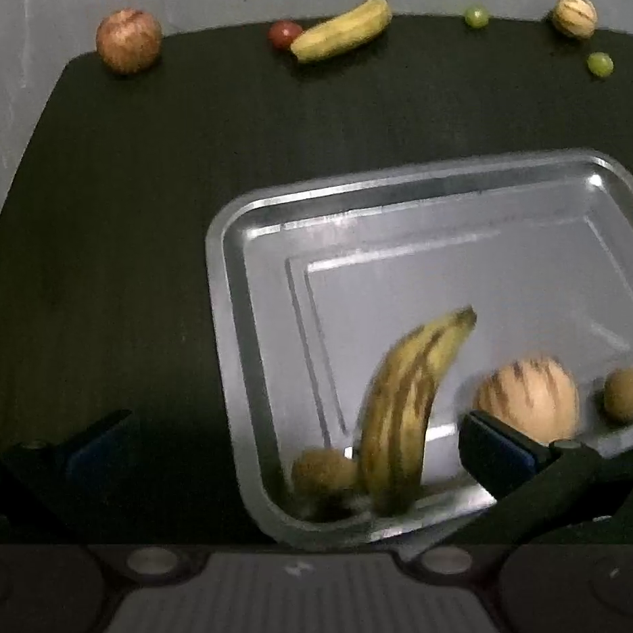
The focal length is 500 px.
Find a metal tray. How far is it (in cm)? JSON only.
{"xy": [600, 176], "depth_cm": 32.1}
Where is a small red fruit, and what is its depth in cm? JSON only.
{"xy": [285, 32], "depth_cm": 40.8}
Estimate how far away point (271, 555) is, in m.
0.060
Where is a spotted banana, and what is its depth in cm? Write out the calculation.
Position in the image: (406, 400)
Endpoints: (367, 391), (431, 412)
Span in the image = sqrt((431 - 367)**2 + (412 - 391)**2) = 67 px
Real span ~ 3.2 cm
Depth = focal length * real span / span in the image = 500 * 3.2 / 67 = 23.9 cm
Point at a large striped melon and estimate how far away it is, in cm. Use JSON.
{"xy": [531, 390], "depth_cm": 19.5}
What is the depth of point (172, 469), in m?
0.243
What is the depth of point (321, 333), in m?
0.276
